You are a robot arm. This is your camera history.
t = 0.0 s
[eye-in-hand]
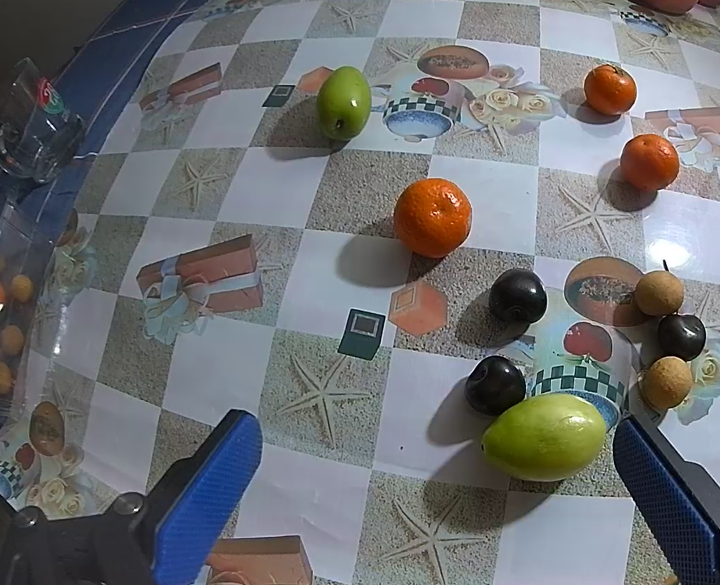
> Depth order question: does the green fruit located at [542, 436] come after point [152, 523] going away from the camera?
yep
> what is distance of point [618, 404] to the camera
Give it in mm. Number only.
177
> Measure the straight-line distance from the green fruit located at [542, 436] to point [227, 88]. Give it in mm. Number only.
343
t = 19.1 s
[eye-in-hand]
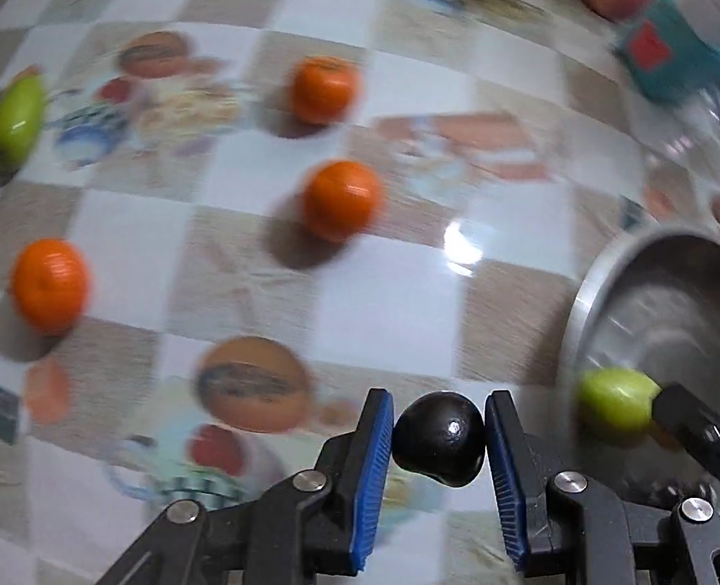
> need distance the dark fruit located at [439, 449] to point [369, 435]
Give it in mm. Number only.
26
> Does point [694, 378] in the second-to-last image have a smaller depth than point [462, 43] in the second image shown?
yep
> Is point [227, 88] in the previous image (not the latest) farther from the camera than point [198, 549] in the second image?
yep
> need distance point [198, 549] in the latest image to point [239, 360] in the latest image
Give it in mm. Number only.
119
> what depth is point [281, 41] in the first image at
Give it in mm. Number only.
329
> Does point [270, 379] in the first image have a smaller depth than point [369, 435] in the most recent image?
nope
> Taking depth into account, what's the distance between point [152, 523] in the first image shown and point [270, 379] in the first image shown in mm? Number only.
158
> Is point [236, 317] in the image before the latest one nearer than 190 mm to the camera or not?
nope
